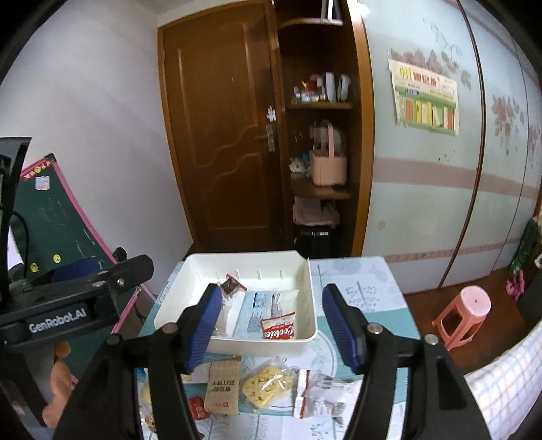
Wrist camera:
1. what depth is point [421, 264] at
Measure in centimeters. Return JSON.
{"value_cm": 103.8}
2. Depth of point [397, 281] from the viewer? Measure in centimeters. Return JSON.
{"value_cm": 111.7}
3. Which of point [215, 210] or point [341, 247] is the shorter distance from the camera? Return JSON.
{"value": "point [341, 247]"}
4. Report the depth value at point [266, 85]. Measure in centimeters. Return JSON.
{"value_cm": 114.9}
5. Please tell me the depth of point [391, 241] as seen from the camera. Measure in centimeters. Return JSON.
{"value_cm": 96.9}
